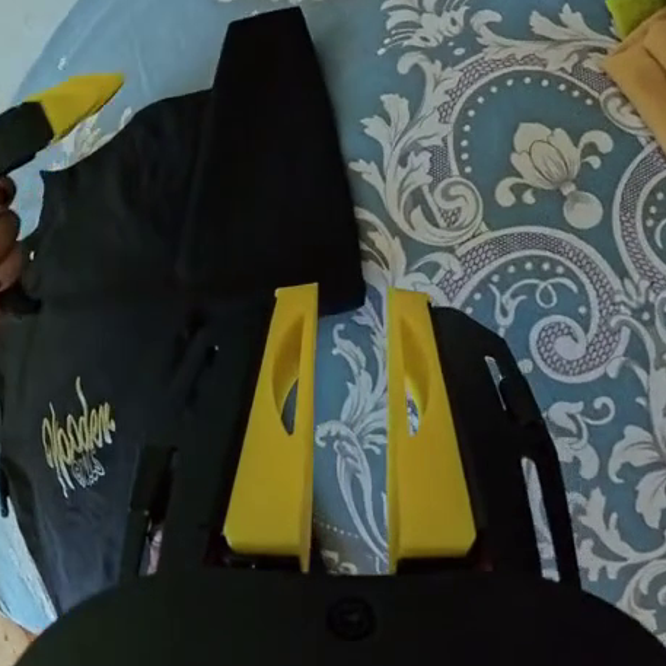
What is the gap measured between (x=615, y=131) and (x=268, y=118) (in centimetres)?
20.6

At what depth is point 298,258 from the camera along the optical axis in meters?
0.237

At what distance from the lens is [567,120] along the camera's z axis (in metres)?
0.167

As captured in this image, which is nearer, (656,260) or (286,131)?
(656,260)

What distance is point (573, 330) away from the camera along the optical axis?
0.566 ft

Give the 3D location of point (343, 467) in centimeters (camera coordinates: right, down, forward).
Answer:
(0.6, 8.1, 23.8)

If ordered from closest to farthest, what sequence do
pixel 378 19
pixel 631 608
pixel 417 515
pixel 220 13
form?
pixel 417 515
pixel 631 608
pixel 378 19
pixel 220 13

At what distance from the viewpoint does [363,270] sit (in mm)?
229

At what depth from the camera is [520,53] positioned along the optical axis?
0.174 meters

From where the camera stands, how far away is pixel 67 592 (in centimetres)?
45.3

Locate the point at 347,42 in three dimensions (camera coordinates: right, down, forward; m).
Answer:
(0.008, -0.194, 0.230)

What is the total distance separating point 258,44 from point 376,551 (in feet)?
1.144

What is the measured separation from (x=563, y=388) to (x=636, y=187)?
0.104 m

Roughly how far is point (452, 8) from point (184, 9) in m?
0.294

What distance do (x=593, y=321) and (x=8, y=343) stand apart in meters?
0.714

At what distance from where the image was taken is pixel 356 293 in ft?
0.743

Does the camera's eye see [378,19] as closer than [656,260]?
No

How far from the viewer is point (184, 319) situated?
0.295 meters

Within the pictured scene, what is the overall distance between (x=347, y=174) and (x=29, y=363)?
0.505 metres

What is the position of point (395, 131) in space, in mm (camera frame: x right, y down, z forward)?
(36, -115, 214)

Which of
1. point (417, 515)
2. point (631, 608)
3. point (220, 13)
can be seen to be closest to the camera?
point (417, 515)

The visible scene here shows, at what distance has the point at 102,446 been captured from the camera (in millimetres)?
372

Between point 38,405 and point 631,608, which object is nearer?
point 631,608
